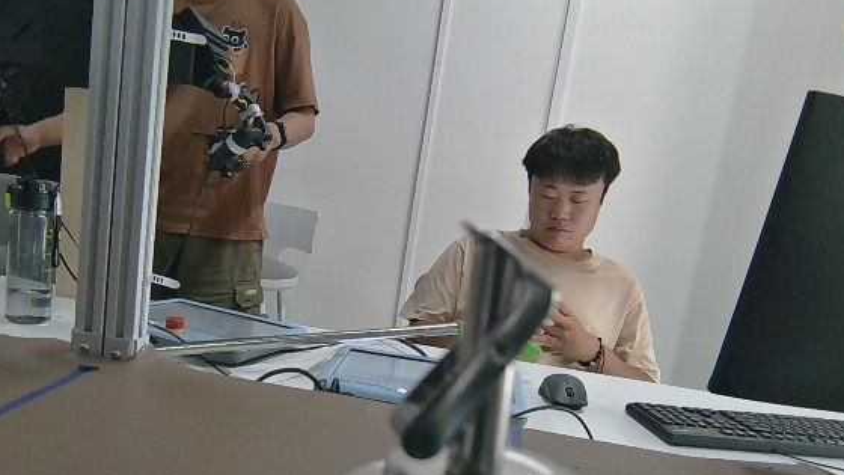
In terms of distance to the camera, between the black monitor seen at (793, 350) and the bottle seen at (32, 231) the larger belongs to the bottle.
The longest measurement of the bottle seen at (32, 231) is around 24 cm.
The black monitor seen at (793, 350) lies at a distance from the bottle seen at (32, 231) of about 108 cm.
